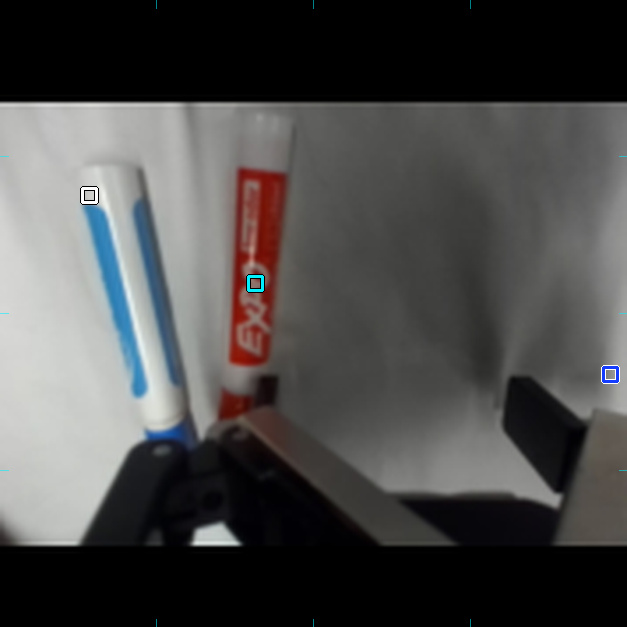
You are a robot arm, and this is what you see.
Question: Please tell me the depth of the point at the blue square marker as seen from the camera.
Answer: 16.1 cm

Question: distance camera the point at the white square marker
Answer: 14.5 cm

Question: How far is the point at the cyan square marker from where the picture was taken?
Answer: 14.8 cm

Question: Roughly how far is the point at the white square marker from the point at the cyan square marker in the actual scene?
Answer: 6.3 cm

